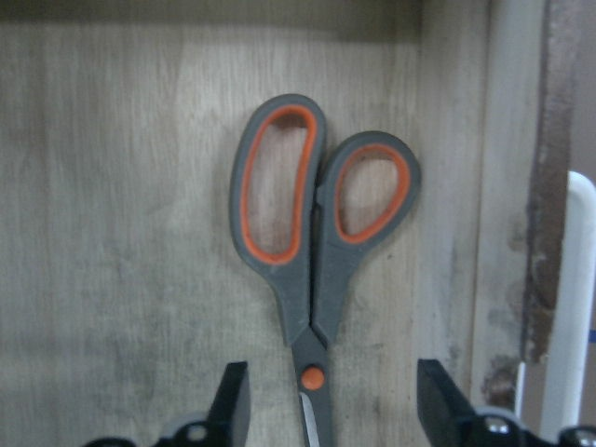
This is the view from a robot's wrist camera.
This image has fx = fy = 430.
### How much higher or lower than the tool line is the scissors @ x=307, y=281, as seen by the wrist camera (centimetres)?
3.2 up

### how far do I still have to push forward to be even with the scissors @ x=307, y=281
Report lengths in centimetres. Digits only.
2.3

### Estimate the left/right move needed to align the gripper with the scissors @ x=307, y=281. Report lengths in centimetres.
0.9 left

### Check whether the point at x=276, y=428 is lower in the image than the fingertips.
yes

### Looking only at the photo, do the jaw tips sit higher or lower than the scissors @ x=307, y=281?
lower

